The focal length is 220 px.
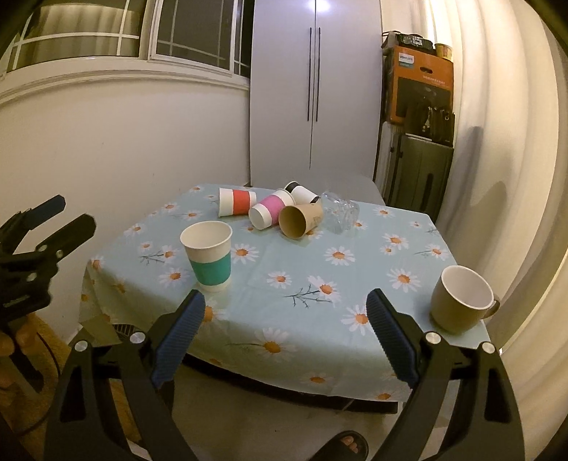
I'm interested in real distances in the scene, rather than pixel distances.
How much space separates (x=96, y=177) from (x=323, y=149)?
147.6cm

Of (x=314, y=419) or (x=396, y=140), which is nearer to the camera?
(x=314, y=419)

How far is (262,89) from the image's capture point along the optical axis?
58.35 inches

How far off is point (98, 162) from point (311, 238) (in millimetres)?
771

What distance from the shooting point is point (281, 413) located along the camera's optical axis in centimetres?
45.4

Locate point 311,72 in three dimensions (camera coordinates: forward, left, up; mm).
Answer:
(1334, -203, 1159)

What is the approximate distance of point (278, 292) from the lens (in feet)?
1.070

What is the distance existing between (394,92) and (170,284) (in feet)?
4.733

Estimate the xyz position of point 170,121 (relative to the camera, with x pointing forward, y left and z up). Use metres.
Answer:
(0.885, 0.547, 0.529)

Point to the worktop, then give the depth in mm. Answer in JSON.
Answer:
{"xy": [359, 283], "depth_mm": 344}

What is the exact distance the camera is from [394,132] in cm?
119.5

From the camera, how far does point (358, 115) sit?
4.606ft

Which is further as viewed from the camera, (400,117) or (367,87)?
(367,87)

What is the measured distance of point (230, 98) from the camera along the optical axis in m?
1.342

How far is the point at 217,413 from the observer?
0.439 meters

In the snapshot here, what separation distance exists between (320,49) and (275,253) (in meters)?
1.615

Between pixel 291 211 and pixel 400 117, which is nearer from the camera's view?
pixel 291 211

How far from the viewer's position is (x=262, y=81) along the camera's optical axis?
145.6 centimetres
